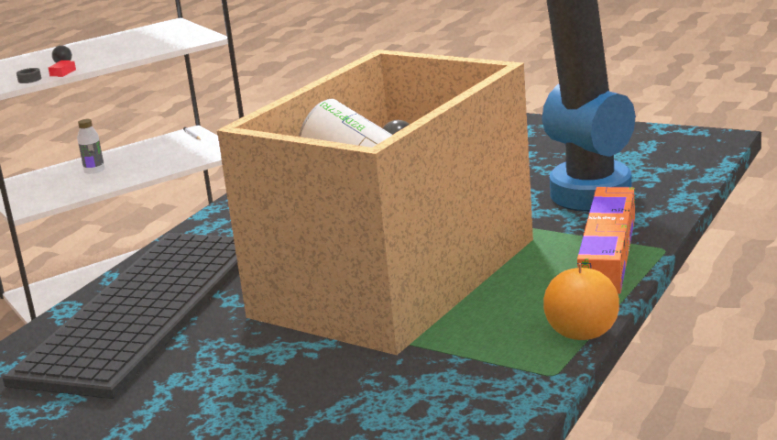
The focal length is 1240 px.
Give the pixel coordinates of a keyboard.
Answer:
(129, 318)

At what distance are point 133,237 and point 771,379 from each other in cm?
165.3

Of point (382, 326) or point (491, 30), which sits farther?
point (491, 30)

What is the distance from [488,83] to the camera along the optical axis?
4.414ft

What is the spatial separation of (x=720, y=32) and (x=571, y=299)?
339.8 centimetres

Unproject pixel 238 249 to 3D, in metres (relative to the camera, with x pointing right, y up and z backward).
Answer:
(-0.162, -0.032, -1.340)

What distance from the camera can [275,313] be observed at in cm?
134.7

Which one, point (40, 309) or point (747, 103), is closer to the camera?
point (40, 309)

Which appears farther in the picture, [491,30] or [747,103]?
[491,30]

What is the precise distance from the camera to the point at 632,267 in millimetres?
1399

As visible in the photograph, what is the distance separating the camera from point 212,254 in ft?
4.925

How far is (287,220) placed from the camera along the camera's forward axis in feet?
4.204

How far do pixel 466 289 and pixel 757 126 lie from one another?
7.772ft

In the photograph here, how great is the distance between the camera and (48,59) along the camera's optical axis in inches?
107.95

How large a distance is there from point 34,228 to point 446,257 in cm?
223.8

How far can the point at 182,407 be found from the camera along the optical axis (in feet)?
3.990

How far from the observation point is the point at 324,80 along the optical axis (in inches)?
55.72

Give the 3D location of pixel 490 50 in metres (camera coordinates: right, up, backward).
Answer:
(0.366, 0.605, -4.451)
